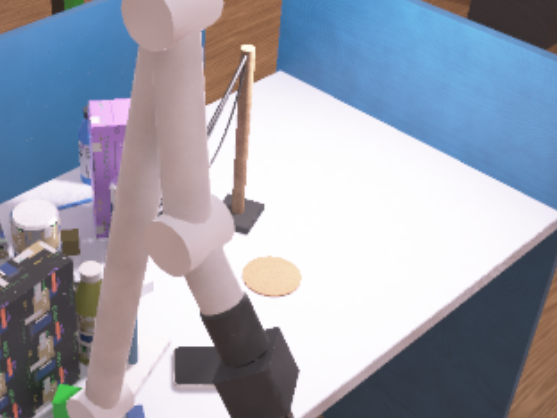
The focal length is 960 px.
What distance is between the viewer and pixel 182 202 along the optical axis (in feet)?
2.563

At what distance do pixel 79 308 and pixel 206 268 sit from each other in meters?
0.512

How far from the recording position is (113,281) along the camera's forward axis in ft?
3.015

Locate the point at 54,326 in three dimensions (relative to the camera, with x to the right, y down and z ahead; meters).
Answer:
(-0.285, 0.149, 1.207)

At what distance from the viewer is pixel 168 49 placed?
0.722 metres

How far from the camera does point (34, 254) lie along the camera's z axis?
118.1 cm

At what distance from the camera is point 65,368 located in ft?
4.163

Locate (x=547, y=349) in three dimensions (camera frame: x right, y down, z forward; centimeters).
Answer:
(71.7, 37.7, 271.2)

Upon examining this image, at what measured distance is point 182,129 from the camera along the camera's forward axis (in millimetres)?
752

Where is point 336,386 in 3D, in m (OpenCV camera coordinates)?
(0.078, 0.244, 1.346)

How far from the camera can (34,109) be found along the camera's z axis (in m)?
1.898

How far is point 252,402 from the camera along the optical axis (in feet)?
2.741

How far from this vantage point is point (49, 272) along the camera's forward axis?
1.157 metres
